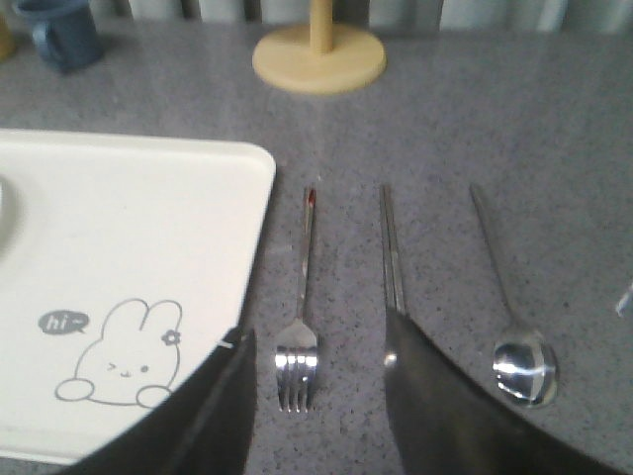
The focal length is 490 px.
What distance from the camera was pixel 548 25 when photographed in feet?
1.919

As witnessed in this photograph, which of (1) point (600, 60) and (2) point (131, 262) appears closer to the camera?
(2) point (131, 262)

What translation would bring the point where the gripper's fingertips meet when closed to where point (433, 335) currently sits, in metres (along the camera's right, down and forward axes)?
(0.072, 0.036, 0.187)

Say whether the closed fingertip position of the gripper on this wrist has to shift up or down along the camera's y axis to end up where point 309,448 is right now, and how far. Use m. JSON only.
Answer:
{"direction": "down", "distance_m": 0.086}

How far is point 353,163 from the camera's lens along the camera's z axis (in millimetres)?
417

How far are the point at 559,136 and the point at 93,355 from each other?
0.412 metres

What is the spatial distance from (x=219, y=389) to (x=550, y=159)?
408mm

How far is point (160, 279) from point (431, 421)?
0.925 feet

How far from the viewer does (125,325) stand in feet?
1.017

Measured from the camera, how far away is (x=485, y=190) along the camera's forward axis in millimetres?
393

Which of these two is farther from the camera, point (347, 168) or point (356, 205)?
point (347, 168)

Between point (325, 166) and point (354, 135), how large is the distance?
5.2cm

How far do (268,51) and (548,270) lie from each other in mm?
360

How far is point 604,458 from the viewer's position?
255 mm

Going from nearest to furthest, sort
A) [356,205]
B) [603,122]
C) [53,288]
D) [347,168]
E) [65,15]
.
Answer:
[53,288]
[356,205]
[347,168]
[603,122]
[65,15]

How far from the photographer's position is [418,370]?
89 mm

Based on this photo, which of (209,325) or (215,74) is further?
(215,74)

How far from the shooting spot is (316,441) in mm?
262

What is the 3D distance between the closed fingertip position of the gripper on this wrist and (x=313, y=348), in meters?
0.179

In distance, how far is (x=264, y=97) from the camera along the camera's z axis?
1.602 ft

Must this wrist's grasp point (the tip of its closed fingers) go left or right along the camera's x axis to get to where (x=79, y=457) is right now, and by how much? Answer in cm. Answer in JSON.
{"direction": "left", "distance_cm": 12.3}

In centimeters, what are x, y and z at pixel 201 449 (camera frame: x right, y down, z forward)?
(-1.6, 3.1, 6.9)

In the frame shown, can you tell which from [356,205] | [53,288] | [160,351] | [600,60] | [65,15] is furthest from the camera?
[600,60]

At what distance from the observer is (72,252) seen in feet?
1.148

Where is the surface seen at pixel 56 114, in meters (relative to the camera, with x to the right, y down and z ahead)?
(-0.245, -0.107, 0.469)

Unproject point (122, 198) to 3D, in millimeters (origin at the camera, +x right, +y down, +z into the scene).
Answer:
(-151, -22, 388)

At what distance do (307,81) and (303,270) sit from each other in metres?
0.233
